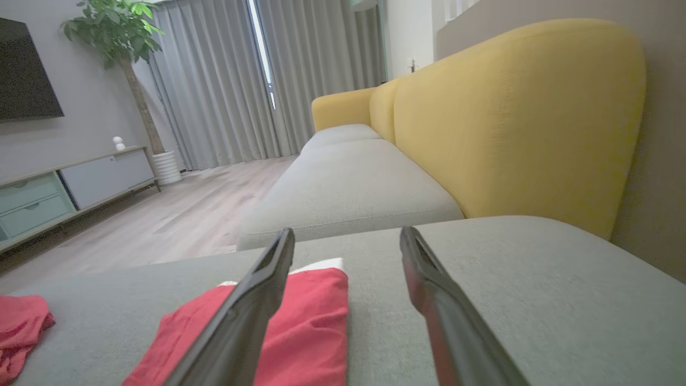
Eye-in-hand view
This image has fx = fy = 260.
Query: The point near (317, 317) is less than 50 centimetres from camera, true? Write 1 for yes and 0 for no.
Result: 1
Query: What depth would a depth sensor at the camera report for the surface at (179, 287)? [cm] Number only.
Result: 36.9
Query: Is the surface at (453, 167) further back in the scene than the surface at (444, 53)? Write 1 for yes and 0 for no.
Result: 0
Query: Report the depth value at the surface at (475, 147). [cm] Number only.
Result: 57.5
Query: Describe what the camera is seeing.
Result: Two dark gripper fingers hover over a grey sofa seat with red cloth on it, in a living room with a yellow sofa back, grey curtains, a potted plant and a low cabinet.
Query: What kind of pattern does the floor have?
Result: light wood grain planks
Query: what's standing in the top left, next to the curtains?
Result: a tall potted plant
